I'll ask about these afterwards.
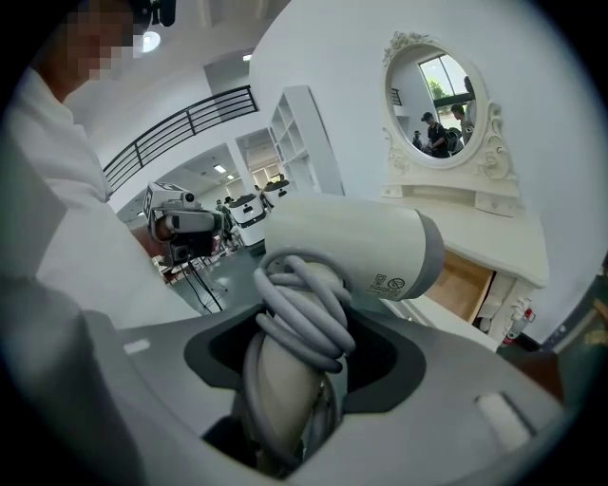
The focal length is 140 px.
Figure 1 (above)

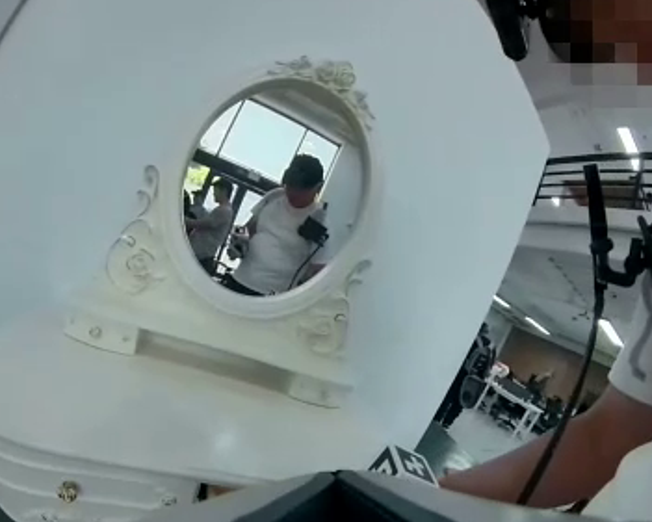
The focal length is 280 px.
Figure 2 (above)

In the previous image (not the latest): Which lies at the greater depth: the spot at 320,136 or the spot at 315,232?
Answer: spot at 320,136
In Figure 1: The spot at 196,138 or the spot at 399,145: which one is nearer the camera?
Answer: spot at 399,145
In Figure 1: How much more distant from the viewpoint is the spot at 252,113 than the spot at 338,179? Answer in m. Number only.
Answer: 1.19
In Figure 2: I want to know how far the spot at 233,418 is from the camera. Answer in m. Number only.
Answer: 0.49
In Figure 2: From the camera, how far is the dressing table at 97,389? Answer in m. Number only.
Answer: 0.39
